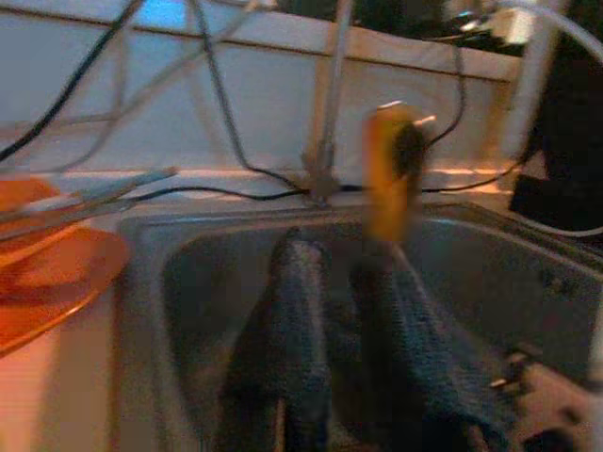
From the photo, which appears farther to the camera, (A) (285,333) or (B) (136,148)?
(B) (136,148)

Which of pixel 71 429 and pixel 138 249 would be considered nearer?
pixel 71 429

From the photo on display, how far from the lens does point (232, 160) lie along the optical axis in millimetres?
526

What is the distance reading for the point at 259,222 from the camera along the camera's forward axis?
1.551ft

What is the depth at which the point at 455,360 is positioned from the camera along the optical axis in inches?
2.38

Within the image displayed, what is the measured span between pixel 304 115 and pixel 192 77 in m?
0.162

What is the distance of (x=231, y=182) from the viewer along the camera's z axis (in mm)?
526

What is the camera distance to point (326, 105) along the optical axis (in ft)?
1.640

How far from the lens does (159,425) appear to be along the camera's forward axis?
0.634 ft

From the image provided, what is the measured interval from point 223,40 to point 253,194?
200 millimetres

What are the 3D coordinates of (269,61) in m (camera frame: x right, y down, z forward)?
(-0.044, -0.220, 0.491)

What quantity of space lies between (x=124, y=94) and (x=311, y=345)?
0.465 metres

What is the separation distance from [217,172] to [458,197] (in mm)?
408

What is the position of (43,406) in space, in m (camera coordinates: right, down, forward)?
(-0.138, 0.093, 0.200)

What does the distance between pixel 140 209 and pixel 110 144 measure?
0.284ft

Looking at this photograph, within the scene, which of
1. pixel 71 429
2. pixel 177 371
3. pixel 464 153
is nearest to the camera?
pixel 71 429

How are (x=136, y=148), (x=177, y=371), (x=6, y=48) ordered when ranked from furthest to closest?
(x=136, y=148)
(x=6, y=48)
(x=177, y=371)

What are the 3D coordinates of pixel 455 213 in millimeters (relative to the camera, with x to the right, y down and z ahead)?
(236, -27, 587)

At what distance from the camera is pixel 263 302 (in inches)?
2.88

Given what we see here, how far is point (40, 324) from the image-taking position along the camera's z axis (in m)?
0.244

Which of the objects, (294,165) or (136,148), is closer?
(136,148)

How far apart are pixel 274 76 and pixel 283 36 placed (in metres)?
0.053

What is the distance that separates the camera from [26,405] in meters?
0.199
